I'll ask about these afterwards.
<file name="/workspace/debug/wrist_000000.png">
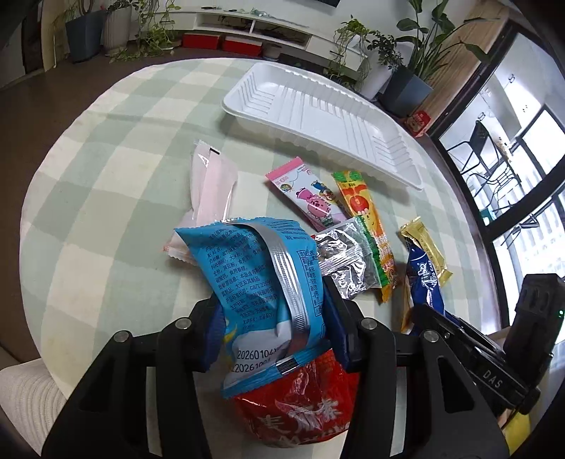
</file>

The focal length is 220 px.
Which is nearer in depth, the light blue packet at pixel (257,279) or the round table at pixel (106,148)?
That's the light blue packet.
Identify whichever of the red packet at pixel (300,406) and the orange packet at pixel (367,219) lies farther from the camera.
My answer is the orange packet.
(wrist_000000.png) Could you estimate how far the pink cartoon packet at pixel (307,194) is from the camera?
Close to 205 millimetres.
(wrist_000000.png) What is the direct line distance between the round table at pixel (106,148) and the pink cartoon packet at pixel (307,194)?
Around 223 millimetres, point to point.
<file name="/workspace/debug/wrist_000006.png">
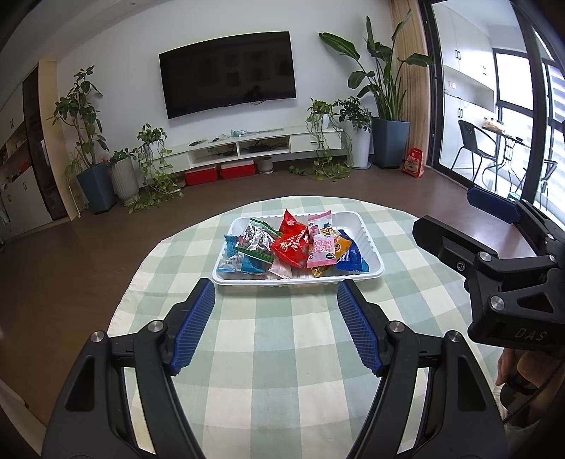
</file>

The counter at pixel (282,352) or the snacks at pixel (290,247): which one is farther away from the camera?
The snacks is farther.
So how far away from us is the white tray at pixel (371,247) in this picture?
395 millimetres, roughly.
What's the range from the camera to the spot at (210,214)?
Looks like 1721 millimetres.
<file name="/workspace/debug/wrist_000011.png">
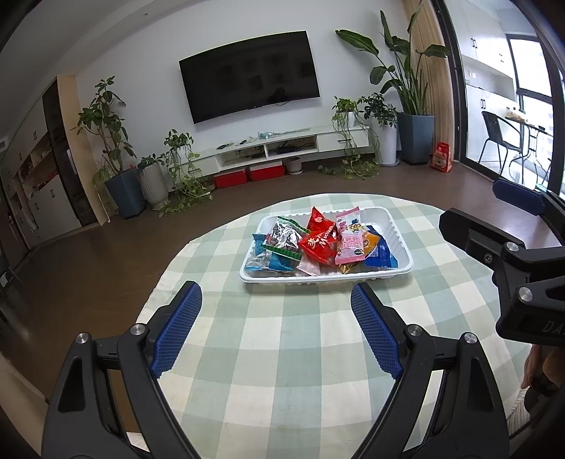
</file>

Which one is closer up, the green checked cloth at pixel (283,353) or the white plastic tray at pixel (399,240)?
The green checked cloth is closer to the camera.
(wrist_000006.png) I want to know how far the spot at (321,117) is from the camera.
The camera is 2059 millimetres from the spot at (321,117).
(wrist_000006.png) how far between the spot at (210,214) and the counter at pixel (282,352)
I get 1561 millimetres.
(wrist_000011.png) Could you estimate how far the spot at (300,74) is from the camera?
Estimated at 1812 millimetres.
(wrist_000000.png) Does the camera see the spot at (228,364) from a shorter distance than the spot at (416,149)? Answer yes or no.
yes
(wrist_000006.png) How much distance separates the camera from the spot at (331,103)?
The camera is 2088 millimetres from the spot at (331,103).
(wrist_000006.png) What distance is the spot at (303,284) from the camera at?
Estimated at 361 millimetres.
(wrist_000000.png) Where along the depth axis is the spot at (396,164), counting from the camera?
323 millimetres from the camera.
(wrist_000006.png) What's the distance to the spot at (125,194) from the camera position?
It's roughly 2022 millimetres from the lens.
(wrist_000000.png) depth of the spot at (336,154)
241 millimetres.
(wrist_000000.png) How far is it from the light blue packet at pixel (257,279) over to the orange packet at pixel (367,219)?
Roughly 146 millimetres.
